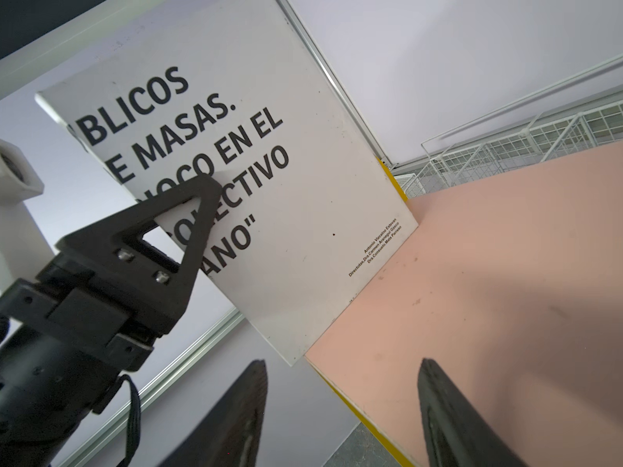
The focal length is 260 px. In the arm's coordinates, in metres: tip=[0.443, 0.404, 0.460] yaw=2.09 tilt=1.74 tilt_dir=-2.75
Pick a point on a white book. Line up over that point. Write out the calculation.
White book: pixel (217, 101)
Spot straight below the gripper: (403, 452)
Gap right in the picture ≈ -0.003 m
Gap up in the picture ≈ 0.113 m
Picture right, in the arm's axes = (cos(yaw), sin(yaw)) = (cos(2.09), sin(2.09)) = (-0.496, 0.868)
Picture up, in the arm's axes = (-sin(yaw), cos(yaw)) = (-0.868, -0.496)
Move = gap right × picture right + gap up × picture up = -0.003 × (-0.496, 0.868) + 0.113 × (-0.868, -0.496) = (-0.097, -0.059) m
New position = tip + move = (0.443, 0.404) + (-0.097, -0.059) = (0.346, 0.345) m
Length of the move = √((-0.097)² + (-0.059)²) = 0.114 m
Lined up before moving (within 0.02 m)? 0.114 ≥ 0.02, so no
